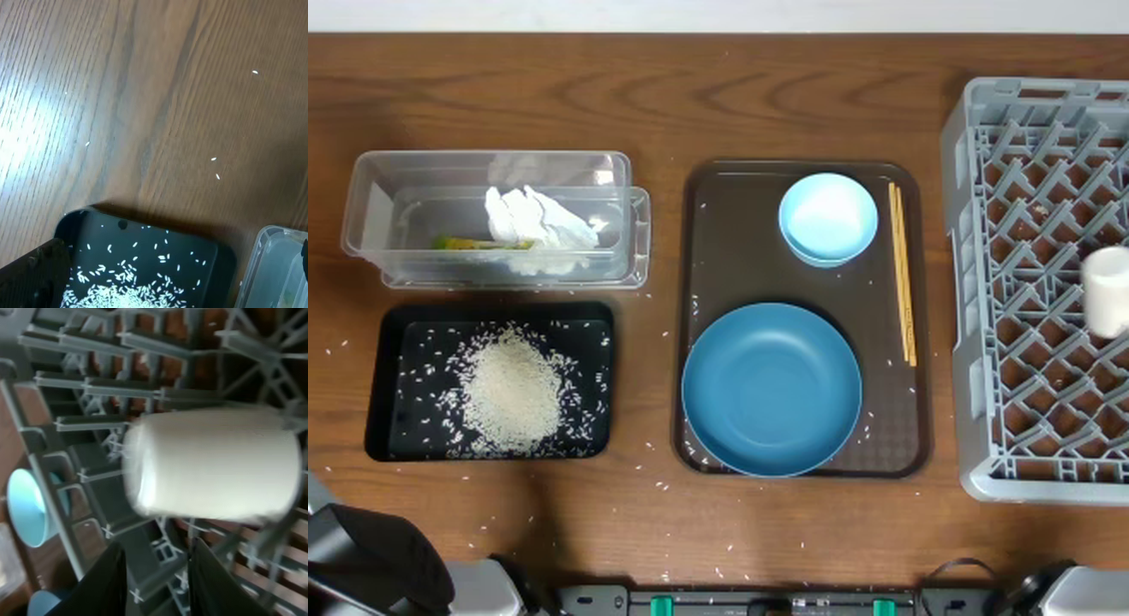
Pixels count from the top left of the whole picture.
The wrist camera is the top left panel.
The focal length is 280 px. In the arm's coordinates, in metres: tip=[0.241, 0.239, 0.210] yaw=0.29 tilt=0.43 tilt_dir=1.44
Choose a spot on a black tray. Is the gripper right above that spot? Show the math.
Black tray: pixel (166, 240)
Spot straight below the gripper: (146, 171)
Error right in the image ≈ 0.022 m
Error up in the image ≈ -0.079 m
Image right, in the arm's axes = (cos(yaw), sin(yaw)) = (cos(0.29), sin(0.29)) = (0.958, 0.286)
Image up, in the arm's axes = (-sin(yaw), cos(yaw)) = (-0.286, 0.958)
Move = error right × image right + error up × image up = 0.022 × (0.958, 0.286) + (-0.079) × (-0.286, 0.958) = (0.044, -0.069) m
Goal = tip + move = (0.241, 0.239) + (0.044, -0.069) = (0.285, 0.170) m
Length of the move = √(0.044² + (-0.069)²) = 0.082 m
Lined up (within 0.02 m)? 0.082 ≥ 0.02, so no
